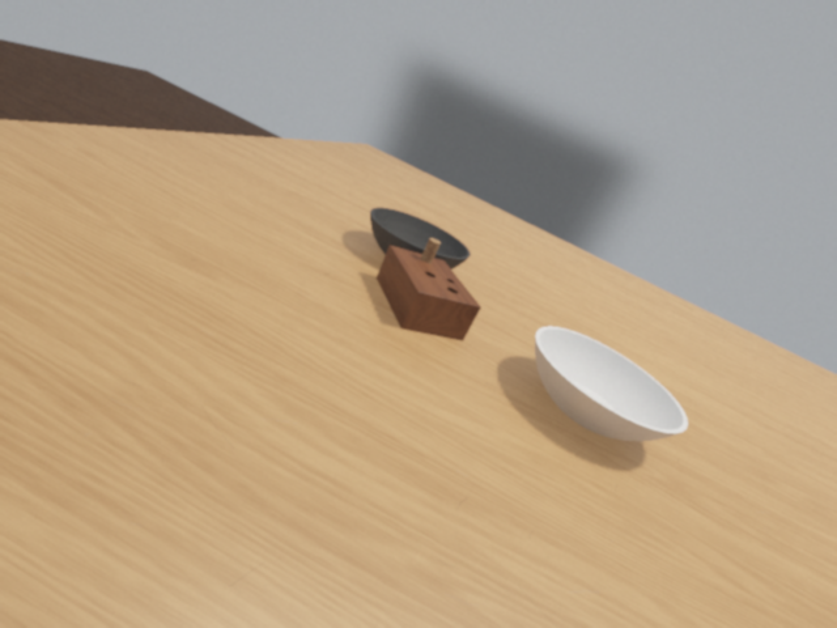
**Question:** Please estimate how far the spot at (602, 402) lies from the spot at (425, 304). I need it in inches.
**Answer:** About 6.4 inches.

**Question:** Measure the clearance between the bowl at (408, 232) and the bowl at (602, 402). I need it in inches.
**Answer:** About 4.4 inches.

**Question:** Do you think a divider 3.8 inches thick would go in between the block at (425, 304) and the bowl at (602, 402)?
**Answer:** Nope.

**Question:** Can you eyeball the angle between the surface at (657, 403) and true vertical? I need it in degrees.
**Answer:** About 30°.

